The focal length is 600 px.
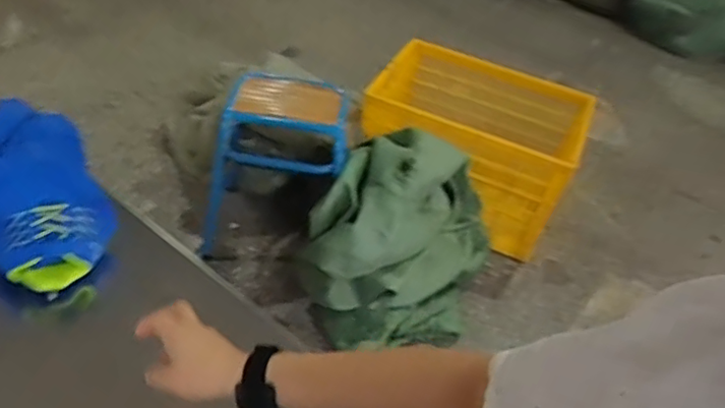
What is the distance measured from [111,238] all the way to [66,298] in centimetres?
9.5

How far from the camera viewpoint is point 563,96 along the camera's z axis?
2150 mm

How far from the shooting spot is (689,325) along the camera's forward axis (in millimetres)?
252

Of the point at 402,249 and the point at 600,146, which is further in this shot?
the point at 600,146

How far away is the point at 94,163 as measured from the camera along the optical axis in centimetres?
205.8

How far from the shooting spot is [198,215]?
76.76 inches

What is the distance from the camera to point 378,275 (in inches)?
63.42

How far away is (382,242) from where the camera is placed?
154.8 centimetres

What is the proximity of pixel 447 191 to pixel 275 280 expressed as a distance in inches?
22.62

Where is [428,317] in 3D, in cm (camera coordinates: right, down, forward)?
(18.3, 31.9, 172.1)

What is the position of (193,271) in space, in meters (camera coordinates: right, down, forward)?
(-0.230, 0.091, 0.808)

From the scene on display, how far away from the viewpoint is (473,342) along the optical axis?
5.792ft

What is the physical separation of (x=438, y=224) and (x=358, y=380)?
1.32 m

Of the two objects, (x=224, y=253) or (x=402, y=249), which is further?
(x=224, y=253)

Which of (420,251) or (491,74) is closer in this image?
(420,251)

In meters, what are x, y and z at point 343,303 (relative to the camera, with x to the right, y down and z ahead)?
(-0.053, 0.267, 1.625)

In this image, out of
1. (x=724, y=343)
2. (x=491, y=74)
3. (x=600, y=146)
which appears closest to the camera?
(x=724, y=343)

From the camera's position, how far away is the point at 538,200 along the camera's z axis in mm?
1994

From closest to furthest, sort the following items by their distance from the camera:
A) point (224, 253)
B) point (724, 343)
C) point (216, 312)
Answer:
point (724, 343) < point (216, 312) < point (224, 253)

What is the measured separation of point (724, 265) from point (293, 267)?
1.65 meters

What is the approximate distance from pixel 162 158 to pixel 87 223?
1534mm

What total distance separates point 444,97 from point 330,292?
102.9 centimetres

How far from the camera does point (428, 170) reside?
67.07 inches
